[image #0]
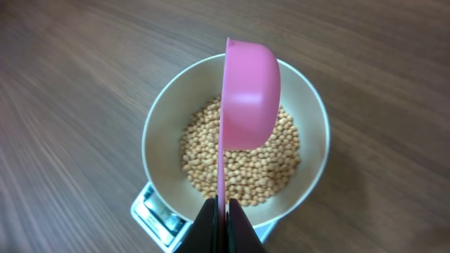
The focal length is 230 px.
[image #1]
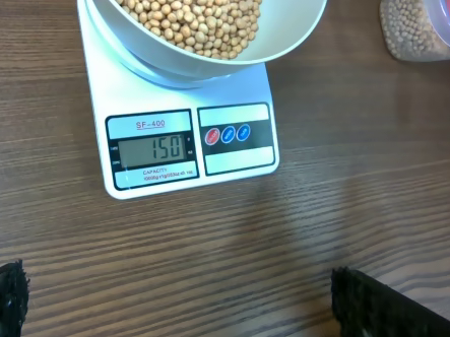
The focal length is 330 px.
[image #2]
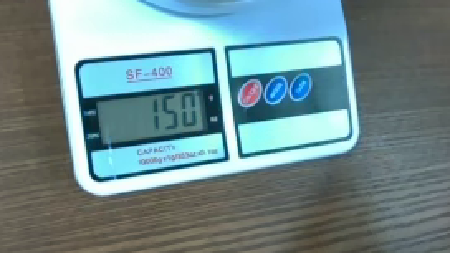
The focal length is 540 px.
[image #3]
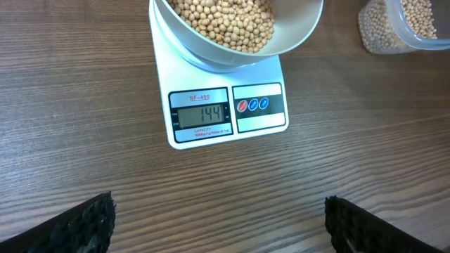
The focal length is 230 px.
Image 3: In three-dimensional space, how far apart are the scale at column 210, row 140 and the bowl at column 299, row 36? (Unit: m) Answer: 0.139 m.
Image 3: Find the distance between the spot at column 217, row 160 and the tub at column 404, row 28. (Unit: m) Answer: 0.302 m.
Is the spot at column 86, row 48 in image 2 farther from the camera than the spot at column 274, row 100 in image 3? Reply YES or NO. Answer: NO.
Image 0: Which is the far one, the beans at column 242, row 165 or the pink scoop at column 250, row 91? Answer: The beans.
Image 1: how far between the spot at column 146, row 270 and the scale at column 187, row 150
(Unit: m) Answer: 0.099 m.
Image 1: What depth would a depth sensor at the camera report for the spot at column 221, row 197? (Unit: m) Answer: 0.286 m.
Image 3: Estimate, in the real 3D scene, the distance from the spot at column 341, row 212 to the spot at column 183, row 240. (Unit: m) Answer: 0.204 m.
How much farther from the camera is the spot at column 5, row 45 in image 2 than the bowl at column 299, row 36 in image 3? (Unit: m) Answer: 0.038 m.
